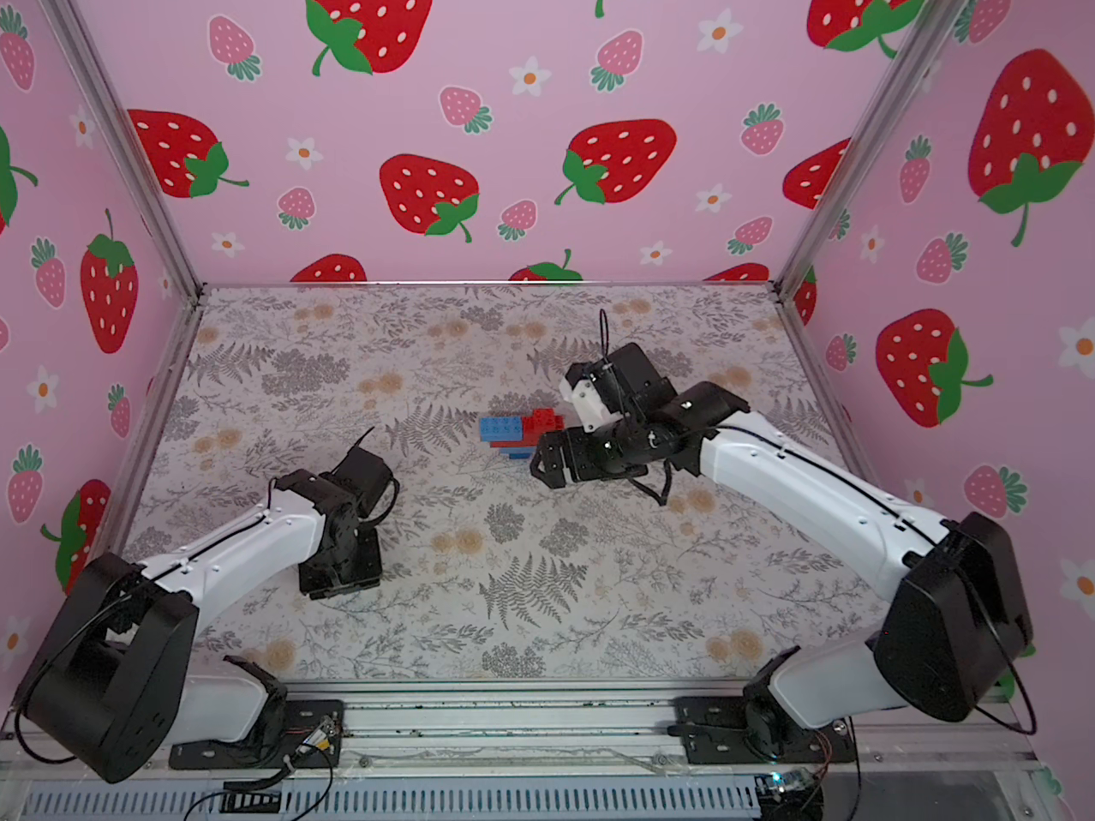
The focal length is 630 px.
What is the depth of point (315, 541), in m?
0.609
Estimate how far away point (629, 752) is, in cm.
74.1
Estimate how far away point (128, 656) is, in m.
0.492
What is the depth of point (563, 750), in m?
0.745
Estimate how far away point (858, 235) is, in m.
1.058
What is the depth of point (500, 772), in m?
0.730
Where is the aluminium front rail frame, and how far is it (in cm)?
(695, 750), 73.9 cm
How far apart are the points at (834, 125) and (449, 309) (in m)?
0.716
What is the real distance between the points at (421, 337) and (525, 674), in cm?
58.2
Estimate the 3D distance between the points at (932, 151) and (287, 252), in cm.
106.0
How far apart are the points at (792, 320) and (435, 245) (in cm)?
72.1
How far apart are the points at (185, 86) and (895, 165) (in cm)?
111.1
